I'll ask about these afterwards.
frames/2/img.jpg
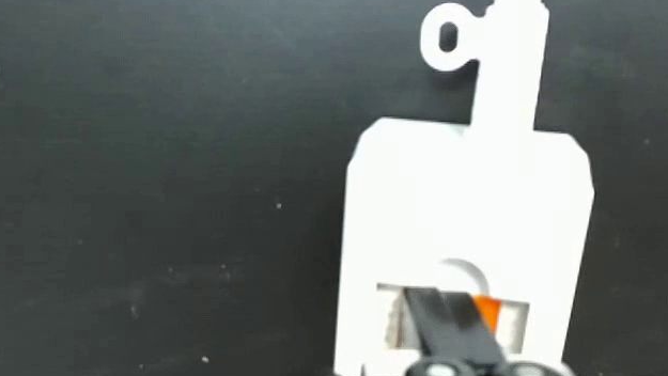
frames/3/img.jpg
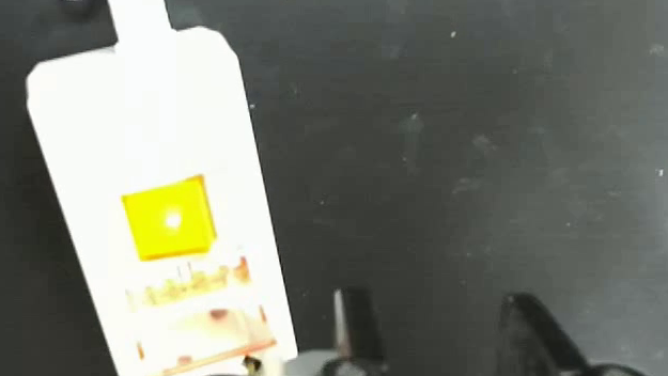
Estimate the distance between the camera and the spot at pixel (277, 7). around 0.224 metres
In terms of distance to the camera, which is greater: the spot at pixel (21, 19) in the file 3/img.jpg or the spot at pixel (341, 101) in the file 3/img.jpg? the spot at pixel (341, 101) in the file 3/img.jpg
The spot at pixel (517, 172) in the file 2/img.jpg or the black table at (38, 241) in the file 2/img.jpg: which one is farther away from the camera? the black table at (38, 241) in the file 2/img.jpg
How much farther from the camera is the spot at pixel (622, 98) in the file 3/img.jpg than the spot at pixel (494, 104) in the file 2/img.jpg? 0.100 metres
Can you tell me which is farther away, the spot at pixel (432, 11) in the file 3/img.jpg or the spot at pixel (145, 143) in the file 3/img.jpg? the spot at pixel (432, 11) in the file 3/img.jpg
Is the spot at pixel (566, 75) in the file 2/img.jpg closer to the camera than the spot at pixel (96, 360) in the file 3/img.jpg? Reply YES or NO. YES
